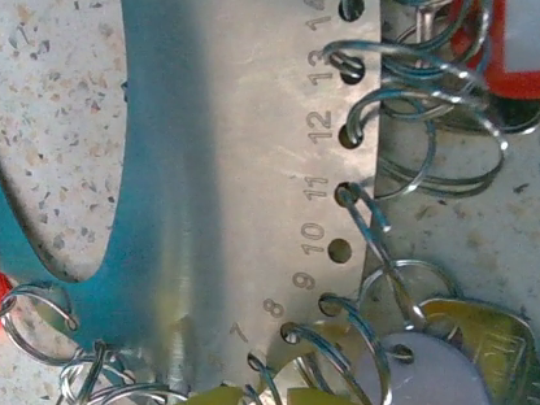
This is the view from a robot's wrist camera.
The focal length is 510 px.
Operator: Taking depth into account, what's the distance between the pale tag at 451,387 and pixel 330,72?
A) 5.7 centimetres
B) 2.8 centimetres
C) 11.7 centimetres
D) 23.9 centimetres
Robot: A) 5.7 centimetres
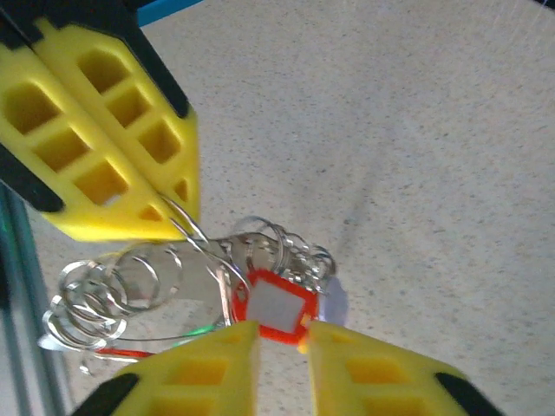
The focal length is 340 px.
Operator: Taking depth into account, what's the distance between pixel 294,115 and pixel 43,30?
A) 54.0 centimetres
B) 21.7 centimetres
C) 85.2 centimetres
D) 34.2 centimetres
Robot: D) 34.2 centimetres
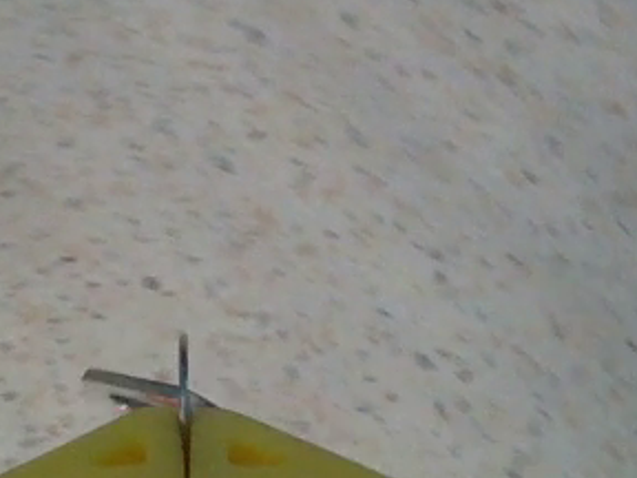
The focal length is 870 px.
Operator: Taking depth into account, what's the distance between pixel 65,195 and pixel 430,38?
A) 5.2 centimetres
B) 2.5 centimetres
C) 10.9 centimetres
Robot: C) 10.9 centimetres
